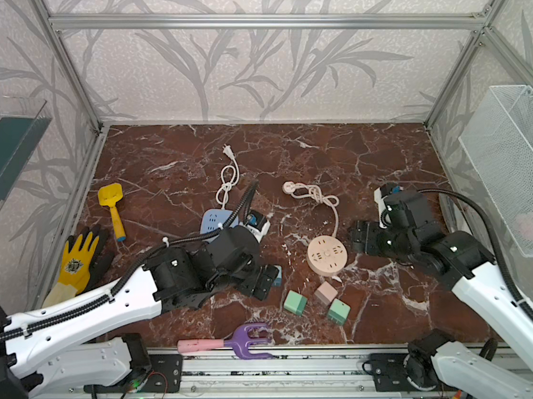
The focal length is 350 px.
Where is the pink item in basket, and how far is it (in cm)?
(525, 223), 76.1 cm
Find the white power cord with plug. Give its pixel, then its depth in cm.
(230, 174), 109.5 cm
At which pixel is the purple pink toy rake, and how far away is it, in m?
(240, 341), 0.782 m
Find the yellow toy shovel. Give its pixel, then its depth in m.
(109, 195), 1.028 m
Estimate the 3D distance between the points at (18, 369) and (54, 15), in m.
0.874
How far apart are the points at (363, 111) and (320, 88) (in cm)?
20.1
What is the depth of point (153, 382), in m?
0.738
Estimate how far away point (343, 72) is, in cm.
113.4
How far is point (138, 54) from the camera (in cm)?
107.0
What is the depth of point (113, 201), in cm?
101.7
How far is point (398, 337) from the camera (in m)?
0.810
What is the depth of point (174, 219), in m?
1.000
